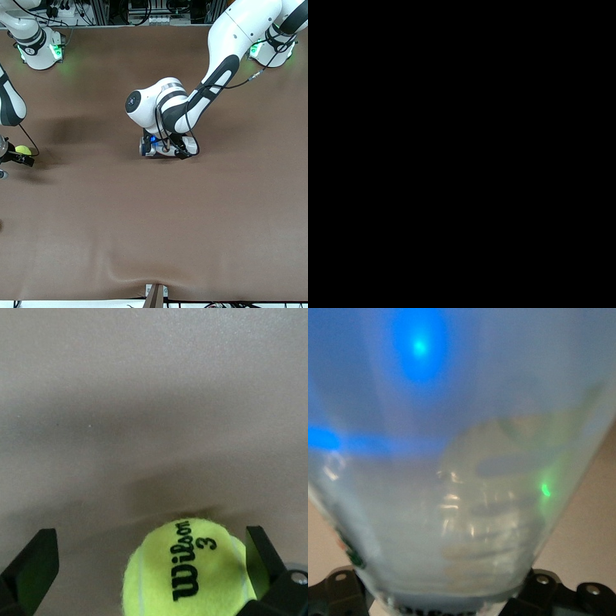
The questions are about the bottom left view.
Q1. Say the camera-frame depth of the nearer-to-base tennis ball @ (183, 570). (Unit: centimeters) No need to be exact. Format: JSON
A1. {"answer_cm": 13}

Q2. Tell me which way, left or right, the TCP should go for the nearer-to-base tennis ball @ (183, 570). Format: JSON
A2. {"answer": "right"}

